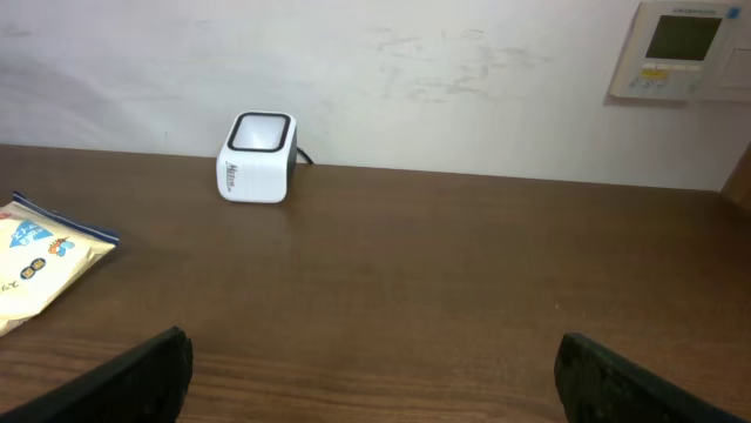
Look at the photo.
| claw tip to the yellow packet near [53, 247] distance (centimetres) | 37.4 |
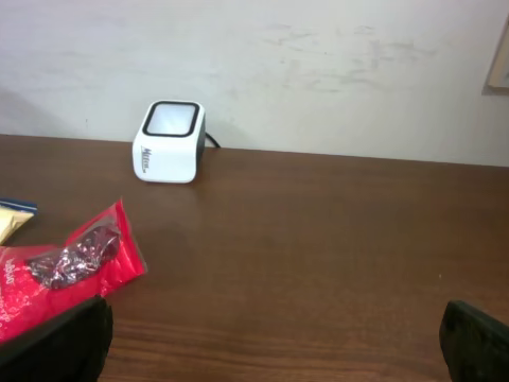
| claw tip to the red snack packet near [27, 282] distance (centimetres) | 27.0 |
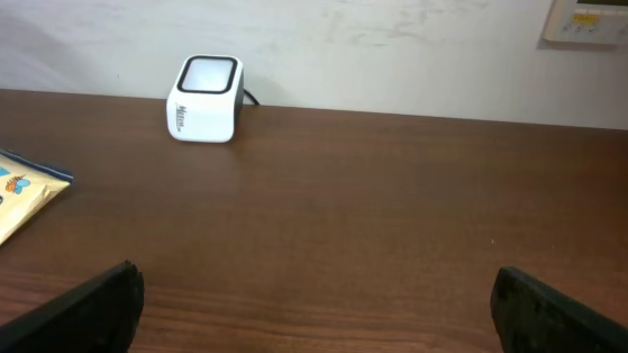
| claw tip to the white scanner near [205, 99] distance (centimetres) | 42.3 |
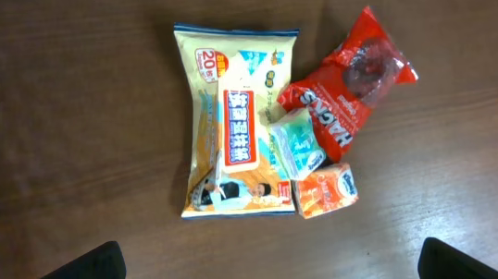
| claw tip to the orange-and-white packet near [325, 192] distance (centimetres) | 28.6 |
